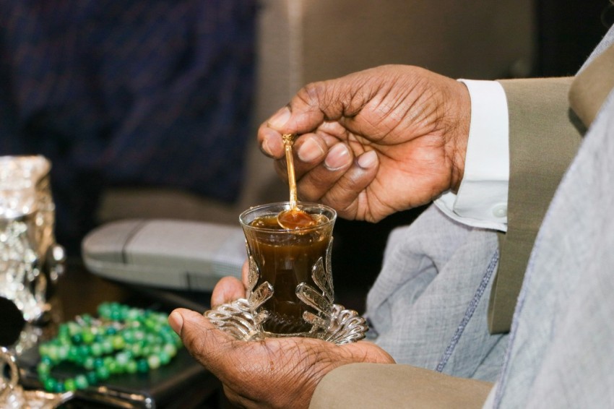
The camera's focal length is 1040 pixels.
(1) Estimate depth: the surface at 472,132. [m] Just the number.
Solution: 0.669
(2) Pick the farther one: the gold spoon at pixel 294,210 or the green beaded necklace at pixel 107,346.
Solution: green beaded necklace
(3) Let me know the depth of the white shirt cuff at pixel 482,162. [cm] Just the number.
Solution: 67.1
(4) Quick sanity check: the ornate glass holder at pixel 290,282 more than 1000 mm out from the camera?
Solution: No
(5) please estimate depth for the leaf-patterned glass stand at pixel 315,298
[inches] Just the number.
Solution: 24.7
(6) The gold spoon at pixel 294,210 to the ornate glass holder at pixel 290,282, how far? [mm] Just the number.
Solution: 43
